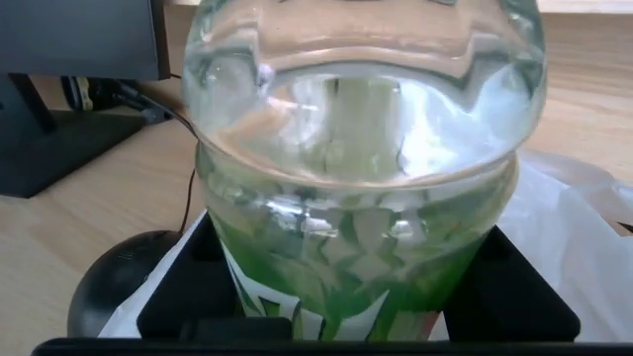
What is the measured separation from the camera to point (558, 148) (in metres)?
0.328

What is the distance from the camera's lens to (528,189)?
20.5cm

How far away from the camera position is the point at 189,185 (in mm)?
332

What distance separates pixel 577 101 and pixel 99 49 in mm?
444

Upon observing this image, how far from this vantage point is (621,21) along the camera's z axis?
26.0 centimetres

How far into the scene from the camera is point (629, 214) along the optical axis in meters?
0.177

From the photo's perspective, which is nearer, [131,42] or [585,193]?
[585,193]

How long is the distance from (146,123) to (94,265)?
0.286 m

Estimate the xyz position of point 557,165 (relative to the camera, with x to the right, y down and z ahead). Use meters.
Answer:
(0.154, -0.009, 0.202)

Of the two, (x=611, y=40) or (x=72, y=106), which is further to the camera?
(x=72, y=106)

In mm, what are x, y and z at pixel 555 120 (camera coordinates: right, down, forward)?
(239, -58, 315)

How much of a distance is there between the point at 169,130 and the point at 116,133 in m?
0.063

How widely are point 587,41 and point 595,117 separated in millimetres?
73

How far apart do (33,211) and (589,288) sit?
432 millimetres

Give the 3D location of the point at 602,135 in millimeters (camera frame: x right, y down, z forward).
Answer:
(278, -42, 307)

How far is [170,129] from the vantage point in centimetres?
44.2

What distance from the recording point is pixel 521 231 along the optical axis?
199mm

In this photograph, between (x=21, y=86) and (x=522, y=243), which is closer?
(x=522, y=243)

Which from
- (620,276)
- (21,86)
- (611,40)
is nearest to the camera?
(620,276)

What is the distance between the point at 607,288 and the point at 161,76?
1.149ft

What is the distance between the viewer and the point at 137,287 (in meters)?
0.194

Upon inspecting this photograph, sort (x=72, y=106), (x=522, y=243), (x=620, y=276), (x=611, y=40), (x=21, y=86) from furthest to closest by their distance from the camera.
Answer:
(x=72, y=106)
(x=21, y=86)
(x=611, y=40)
(x=522, y=243)
(x=620, y=276)

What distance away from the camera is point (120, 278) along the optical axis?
200 millimetres
